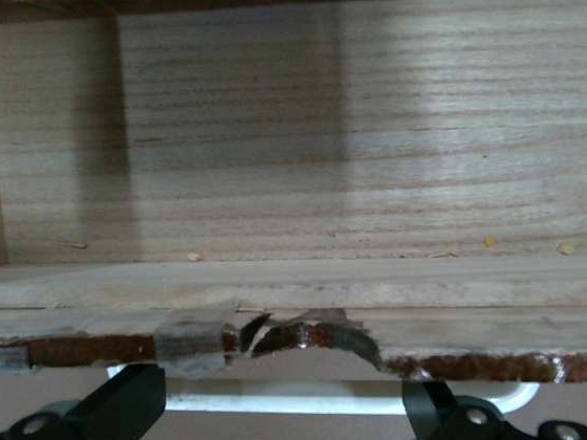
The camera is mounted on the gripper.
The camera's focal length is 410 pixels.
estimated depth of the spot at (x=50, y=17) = 0.169 meters.
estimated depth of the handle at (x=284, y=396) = 0.186 meters.
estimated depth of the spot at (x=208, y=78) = 0.167 meters.
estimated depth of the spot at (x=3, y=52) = 0.175 meters.
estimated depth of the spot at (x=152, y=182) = 0.176 meters.
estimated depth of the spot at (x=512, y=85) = 0.154 meters.
